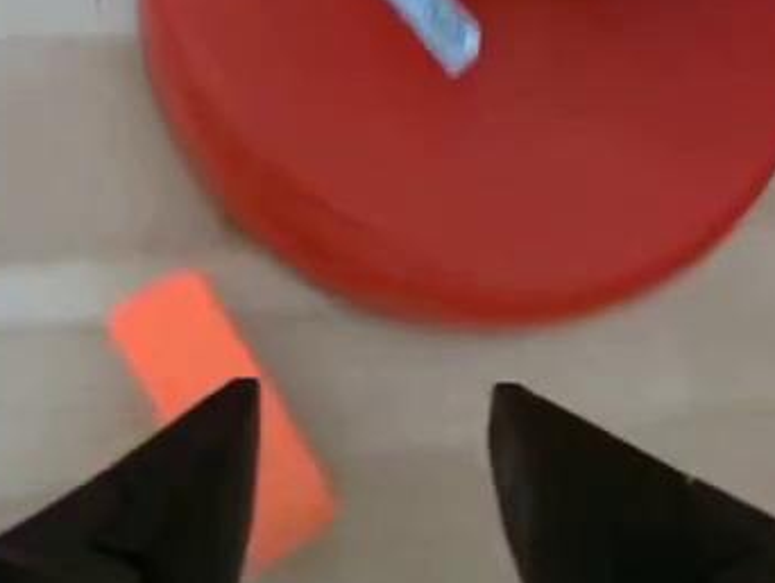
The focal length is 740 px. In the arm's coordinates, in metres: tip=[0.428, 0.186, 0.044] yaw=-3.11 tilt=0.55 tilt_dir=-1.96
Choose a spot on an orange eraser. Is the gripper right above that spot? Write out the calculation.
Orange eraser: pixel (173, 332)
Going straight down, the gripper lands at: (300, 408)
Offset right in the picture ≈ -0.027 m
Offset up in the picture ≈ 0.015 m
Picture right, in the arm's axes = (cos(yaw), sin(yaw)) = (cos(-3.11), sin(-3.11)) = (-1.000, -0.032)
Picture up, in the arm's axes = (-sin(yaw), cos(yaw)) = (0.032, -1.000)
Move = offset right × picture right + offset up × picture up = -0.027 × (-1.000, -0.032) + 0.015 × (0.032, -1.000) = (0.027, -0.014) m
Target = tip + move = (0.428, 0.186) + (0.027, -0.014) = (0.455, 0.172) m
Length of the move = √(0.027² + (-0.014)²) = 0.030 m
Lined up (within 0.02 m)? 0.030 ≥ 0.02, so no
